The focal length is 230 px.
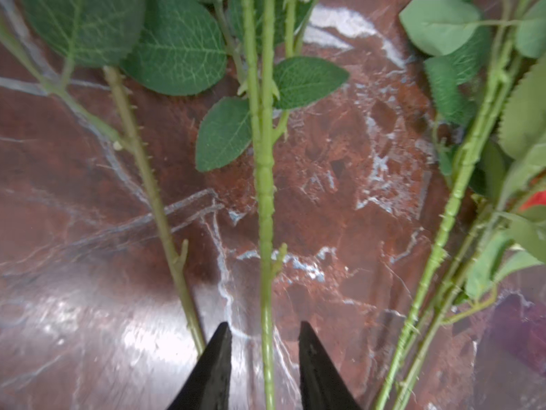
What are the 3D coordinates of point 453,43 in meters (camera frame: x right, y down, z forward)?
(0.098, -0.082, 0.128)

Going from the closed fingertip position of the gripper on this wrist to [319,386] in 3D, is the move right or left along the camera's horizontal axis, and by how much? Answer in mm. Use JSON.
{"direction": "right", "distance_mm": 17}

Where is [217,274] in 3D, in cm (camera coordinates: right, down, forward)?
(-2.7, 3.2, 11.1)

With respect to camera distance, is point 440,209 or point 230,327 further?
point 440,209

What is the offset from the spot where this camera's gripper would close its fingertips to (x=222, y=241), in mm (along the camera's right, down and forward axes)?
(-20, -34, 14)

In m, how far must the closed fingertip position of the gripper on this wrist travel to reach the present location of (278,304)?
0.035

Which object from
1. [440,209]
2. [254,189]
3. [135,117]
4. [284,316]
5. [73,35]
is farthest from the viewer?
[440,209]

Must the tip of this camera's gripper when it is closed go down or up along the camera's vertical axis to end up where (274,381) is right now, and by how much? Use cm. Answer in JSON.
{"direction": "down", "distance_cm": 4.8}

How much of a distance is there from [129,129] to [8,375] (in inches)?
3.98

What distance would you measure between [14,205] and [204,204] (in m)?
0.065

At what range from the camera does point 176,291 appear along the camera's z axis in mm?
105

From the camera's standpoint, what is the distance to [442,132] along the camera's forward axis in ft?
0.502

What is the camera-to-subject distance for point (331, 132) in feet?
0.399

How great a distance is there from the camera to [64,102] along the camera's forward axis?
0.254 feet

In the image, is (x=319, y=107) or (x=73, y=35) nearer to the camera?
(x=73, y=35)

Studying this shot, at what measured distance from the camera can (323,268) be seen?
0.136 meters

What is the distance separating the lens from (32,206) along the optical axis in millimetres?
79

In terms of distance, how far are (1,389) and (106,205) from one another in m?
0.077

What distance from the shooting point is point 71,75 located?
77 millimetres

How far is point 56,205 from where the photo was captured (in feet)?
0.267

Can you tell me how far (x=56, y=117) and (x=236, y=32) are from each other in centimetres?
7.1

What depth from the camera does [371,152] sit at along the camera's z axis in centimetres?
13.4

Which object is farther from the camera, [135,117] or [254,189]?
[254,189]

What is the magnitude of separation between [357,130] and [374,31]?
4.7 centimetres

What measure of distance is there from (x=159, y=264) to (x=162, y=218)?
2.0 centimetres

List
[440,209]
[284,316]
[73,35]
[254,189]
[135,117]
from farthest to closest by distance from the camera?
[440,209] > [284,316] > [254,189] > [135,117] > [73,35]

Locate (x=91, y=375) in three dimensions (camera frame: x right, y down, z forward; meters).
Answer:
(-0.079, 0.069, 0.097)
